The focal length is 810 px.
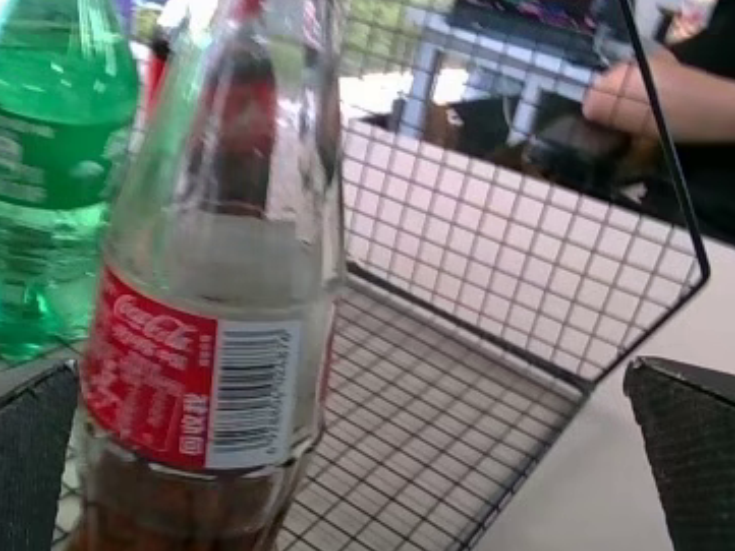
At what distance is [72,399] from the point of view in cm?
9.3

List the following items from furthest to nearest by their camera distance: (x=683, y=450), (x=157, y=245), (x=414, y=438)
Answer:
(x=414, y=438) > (x=157, y=245) > (x=683, y=450)

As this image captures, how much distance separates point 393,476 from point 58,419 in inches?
7.95

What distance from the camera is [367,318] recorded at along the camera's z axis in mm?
377

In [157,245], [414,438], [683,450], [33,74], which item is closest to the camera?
[683,450]

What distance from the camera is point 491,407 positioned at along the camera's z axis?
0.33 m

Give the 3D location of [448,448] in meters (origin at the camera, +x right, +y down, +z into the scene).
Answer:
(0.030, 0.064, 0.299)

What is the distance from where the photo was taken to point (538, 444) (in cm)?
31.5

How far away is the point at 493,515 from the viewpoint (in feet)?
0.89

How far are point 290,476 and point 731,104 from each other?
85.5 cm

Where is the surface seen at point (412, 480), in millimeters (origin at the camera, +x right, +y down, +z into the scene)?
(15, 71, 276)

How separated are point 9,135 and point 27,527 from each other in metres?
0.19

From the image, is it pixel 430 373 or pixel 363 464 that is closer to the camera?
pixel 363 464

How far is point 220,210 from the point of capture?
5.50 inches

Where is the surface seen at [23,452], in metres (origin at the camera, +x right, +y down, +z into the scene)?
(-0.034, 0.017, 0.075)

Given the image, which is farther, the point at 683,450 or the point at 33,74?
the point at 33,74

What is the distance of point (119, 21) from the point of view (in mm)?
256

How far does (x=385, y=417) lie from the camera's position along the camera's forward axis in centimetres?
30.8

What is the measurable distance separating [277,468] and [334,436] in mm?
130

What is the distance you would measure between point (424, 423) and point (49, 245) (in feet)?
0.50

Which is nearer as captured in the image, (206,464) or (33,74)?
(206,464)

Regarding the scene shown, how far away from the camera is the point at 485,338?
38.3 cm

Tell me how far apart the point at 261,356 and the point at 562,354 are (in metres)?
0.27
